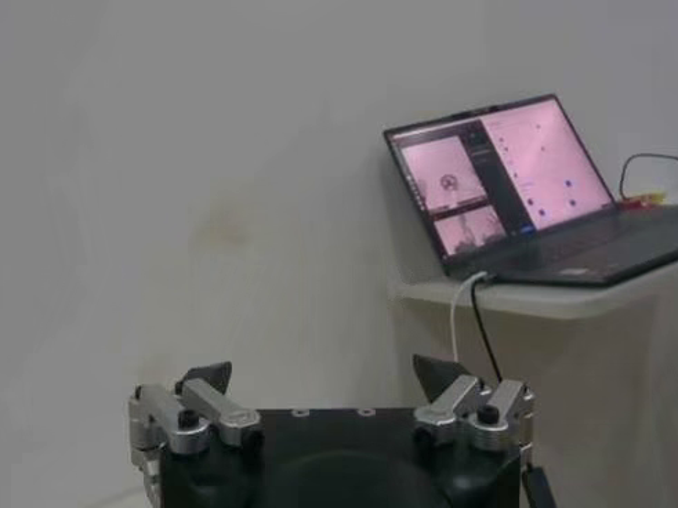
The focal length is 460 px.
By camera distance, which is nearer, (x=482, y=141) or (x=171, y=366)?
(x=171, y=366)

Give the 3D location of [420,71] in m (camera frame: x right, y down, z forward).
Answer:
(0.142, -0.325, 0.826)

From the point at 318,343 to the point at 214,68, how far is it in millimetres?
456

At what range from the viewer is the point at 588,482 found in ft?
2.857

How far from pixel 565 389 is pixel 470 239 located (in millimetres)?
364

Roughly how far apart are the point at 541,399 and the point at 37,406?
81.4 centimetres

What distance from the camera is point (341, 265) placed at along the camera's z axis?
74.8 centimetres

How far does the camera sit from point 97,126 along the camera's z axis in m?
0.617

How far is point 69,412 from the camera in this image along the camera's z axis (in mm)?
586

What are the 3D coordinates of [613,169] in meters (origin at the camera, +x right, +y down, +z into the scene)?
(0.569, -0.176, 0.994)

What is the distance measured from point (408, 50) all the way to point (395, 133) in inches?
6.47

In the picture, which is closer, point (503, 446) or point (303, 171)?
point (503, 446)

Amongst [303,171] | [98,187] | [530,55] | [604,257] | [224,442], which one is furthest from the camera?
[530,55]

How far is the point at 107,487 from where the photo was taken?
60.0 centimetres

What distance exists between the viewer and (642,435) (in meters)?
0.928

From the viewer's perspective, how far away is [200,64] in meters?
0.677

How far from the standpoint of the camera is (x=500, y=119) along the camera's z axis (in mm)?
841

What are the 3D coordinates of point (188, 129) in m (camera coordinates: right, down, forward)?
(-0.226, -0.187, 0.666)

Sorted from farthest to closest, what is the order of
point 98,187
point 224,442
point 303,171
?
point 303,171, point 98,187, point 224,442

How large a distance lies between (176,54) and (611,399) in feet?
3.220

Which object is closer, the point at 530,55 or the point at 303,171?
the point at 303,171

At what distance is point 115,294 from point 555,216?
0.707m

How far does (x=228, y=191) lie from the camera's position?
684mm
